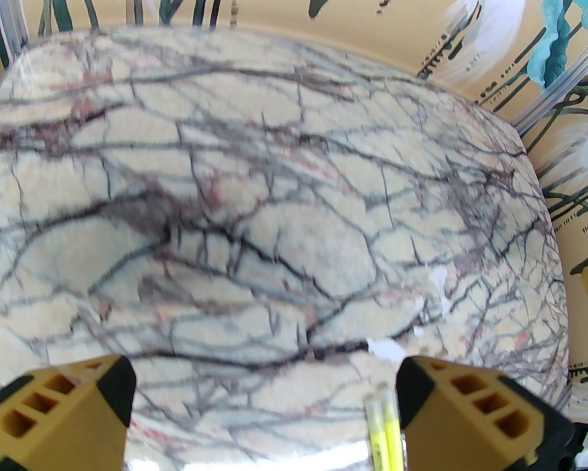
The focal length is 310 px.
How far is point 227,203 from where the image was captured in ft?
0.93

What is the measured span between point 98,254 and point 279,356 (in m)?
0.18

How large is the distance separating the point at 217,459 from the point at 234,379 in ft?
0.26

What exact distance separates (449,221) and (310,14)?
0.38 m

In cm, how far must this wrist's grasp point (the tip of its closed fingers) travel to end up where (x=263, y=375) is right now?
16.2

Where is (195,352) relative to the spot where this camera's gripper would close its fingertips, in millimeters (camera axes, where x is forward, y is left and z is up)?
(136, 52, -56)

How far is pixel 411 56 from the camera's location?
0.47 m

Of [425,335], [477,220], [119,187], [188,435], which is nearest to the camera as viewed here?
[188,435]

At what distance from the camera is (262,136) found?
0.32 meters

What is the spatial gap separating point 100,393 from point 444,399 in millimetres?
96

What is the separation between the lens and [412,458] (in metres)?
0.07

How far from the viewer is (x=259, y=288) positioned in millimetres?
261

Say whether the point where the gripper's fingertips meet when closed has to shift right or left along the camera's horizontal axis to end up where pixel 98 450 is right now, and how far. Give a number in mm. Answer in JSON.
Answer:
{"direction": "left", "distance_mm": 43}

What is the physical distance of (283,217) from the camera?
29.2cm

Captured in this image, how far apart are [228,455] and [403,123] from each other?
0.46m

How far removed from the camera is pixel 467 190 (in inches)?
15.39

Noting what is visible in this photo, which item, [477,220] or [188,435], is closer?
[188,435]

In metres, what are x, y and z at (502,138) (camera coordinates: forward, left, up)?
(0.512, -0.539, 0.199)

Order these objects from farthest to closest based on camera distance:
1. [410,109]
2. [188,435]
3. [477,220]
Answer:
[410,109]
[477,220]
[188,435]

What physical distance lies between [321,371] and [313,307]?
6.0cm

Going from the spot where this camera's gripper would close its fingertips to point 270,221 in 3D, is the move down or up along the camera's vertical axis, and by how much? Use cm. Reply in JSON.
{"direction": "up", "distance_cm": 5.0}

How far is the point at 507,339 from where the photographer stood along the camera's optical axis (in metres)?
0.31

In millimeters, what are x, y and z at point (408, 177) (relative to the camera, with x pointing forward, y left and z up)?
(358, -180, 62)

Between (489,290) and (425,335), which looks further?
(489,290)

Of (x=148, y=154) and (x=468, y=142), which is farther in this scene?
(x=468, y=142)

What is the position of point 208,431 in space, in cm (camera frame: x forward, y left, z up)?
(20.4, 4.8, -16.7)

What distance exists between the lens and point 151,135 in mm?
289
